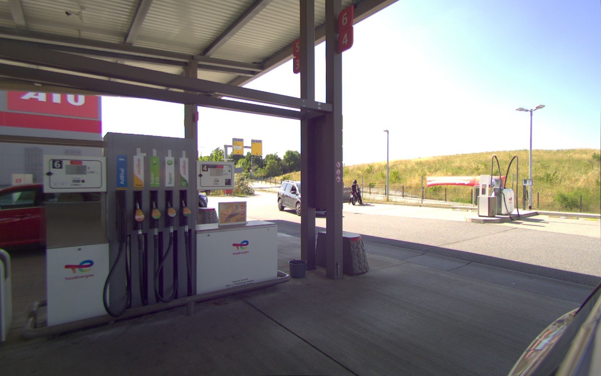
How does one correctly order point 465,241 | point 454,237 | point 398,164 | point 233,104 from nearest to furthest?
point 233,104 → point 465,241 → point 454,237 → point 398,164

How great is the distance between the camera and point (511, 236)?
29.2 feet

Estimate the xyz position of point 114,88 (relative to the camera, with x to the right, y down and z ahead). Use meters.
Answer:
(-2.19, -1.12, 3.75)

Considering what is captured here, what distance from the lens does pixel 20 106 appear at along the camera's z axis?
22921 mm

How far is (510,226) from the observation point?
11008 millimetres

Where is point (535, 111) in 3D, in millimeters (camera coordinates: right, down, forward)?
(11998, -3514, 15631)

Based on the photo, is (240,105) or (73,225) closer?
(73,225)

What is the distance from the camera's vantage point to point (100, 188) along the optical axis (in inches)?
128

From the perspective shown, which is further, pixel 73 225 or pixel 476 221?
pixel 476 221

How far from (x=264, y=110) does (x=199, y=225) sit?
2.03 meters

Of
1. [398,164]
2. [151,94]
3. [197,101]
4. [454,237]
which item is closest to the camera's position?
[151,94]

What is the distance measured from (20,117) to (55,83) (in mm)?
26604

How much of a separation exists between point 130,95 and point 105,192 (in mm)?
1312

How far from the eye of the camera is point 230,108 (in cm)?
476

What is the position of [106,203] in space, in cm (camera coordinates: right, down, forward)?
(-205, 19, 335)

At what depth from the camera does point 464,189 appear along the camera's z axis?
125 ft

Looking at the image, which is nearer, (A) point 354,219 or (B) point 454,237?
(B) point 454,237

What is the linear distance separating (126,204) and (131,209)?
154mm

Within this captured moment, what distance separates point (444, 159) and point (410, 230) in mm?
48184

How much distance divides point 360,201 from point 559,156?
40061mm

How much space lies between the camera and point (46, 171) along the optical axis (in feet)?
9.87

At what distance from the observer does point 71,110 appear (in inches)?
973

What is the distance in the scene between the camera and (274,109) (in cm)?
512
